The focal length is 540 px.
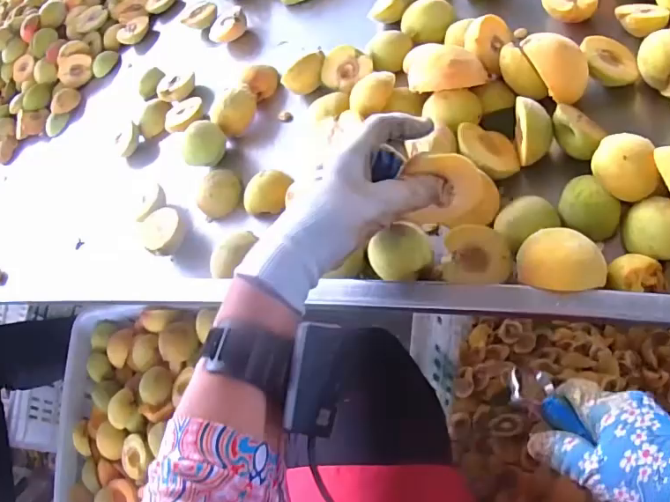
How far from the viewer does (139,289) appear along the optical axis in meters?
0.656

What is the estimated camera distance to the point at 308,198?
0.376m

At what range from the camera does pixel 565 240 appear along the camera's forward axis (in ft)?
1.235

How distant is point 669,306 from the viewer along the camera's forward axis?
0.328 metres

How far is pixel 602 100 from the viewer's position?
48.9cm

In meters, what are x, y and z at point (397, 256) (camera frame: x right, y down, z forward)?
(0.051, 0.005, 0.443)

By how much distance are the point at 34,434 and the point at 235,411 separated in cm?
83.2

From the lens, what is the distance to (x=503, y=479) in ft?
1.858

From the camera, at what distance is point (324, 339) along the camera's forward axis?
1.077ft

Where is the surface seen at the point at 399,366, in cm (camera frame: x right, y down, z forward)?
(6.4, 11.6, 53.3)

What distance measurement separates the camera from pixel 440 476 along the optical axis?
0.445 m

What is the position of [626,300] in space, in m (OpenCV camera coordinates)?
(0.204, 0.028, 0.341)

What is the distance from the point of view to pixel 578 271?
36.6cm

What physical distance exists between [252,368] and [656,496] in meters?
0.257
